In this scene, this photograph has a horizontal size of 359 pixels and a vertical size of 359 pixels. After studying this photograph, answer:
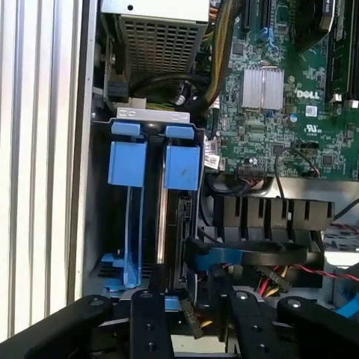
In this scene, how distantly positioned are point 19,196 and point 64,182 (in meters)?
0.053

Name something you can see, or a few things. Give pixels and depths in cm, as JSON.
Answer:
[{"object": "slotted-in disk", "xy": [163, 217], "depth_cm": 18.9}]

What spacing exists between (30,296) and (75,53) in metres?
0.286

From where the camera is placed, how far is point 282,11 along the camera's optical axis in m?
0.329

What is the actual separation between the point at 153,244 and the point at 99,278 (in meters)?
0.046

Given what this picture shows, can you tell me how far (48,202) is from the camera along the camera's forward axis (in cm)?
33.0

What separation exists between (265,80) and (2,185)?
0.313 metres

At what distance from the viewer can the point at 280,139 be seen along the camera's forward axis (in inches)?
13.06

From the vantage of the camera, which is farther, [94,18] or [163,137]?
[163,137]

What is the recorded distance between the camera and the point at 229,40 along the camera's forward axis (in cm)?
24.3

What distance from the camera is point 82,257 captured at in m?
0.163

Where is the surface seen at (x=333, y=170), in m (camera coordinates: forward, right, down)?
(0.340, 0.175, -0.010)

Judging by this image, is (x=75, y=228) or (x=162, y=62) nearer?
(x=75, y=228)

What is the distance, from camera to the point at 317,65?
1.099 feet

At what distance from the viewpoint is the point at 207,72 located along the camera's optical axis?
31.1 cm

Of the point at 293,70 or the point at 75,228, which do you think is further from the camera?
the point at 293,70

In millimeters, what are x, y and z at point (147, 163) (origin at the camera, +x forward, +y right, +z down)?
(205, -22, -11)

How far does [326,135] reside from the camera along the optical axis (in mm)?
338
